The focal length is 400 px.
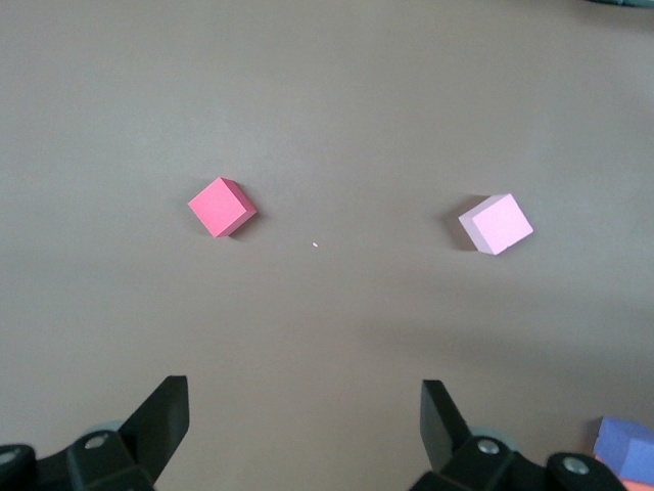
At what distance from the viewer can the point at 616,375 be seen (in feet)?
1.949

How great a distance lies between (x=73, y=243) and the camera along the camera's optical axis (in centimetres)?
61.4

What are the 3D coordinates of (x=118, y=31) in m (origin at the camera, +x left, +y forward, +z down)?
(0.317, 0.587, -0.327)

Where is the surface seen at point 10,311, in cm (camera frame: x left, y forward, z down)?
(50.9, 62.6, 9.8)

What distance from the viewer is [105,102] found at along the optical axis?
0.595 m

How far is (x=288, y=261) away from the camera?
0.602 meters

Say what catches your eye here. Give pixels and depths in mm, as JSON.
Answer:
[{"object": "red block", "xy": [223, 208], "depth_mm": 542}, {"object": "pink block", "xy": [495, 224], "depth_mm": 520}]

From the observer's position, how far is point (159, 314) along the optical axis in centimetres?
61.7

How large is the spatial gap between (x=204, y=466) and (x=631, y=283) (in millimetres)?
715

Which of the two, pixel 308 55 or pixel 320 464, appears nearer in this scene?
pixel 308 55

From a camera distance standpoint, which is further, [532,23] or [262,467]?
[262,467]

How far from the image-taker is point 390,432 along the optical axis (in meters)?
0.615

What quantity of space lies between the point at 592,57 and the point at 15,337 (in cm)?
97.3

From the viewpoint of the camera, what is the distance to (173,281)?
0.612 m

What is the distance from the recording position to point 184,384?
0.151 m

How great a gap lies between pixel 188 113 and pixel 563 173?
0.562 meters

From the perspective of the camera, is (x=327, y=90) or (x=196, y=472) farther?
(x=196, y=472)

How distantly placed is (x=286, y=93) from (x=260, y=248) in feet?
0.763
